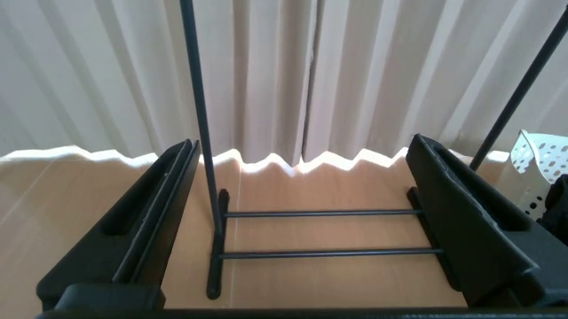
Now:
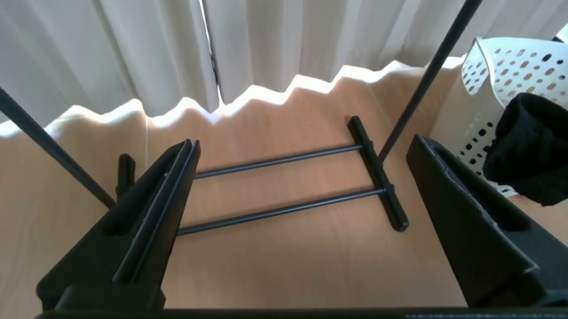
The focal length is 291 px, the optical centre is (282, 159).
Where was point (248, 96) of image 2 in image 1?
[322, 159]
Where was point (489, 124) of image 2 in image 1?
[538, 198]
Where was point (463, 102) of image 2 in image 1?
[514, 179]
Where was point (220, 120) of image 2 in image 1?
[297, 175]
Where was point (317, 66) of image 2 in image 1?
[381, 143]
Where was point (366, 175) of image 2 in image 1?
[423, 236]
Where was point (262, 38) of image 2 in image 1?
[343, 116]
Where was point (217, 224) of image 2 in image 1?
[293, 254]
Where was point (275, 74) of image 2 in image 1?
[348, 144]
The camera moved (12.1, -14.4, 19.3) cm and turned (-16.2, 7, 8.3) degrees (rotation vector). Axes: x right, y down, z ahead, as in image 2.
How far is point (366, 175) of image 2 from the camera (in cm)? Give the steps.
In image 1: (423, 236)
Lens distortion: small
With the camera's turn undone = (423, 236) rotated by (16.2, -7, -8.3) degrees = (382, 134)
Parallax in y = 134 − 175 = -41 px
Pixels from centre = 134 − 159 = -25 px
Depth = (focal length × move down − pixels from centre × move ahead) / parallax = (291 × (-14.4) − (-25) × 19.3) / (-41) = (-4190.4 − (-482.5)) / (-41) = -3707.9 / (-41) = 90.4 cm
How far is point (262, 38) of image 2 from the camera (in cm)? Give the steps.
In image 1: (343, 116)
Lens distortion: small
With the camera's turn undone = (343, 116) rotated by (16.2, -7, -8.3) degrees = (297, 21)
Parallax in x = 297 − 262 = 35 px
Pixels from centre = 297 − 282 = 15 px
Depth = (focal length × move right − pixels from centre × move ahead) / parallax = (291 × 12.1 − 15 × 19.3) / 35 = (3521.1 − 289.5) / 35 = 3231.6 / 35 = 92.3 cm
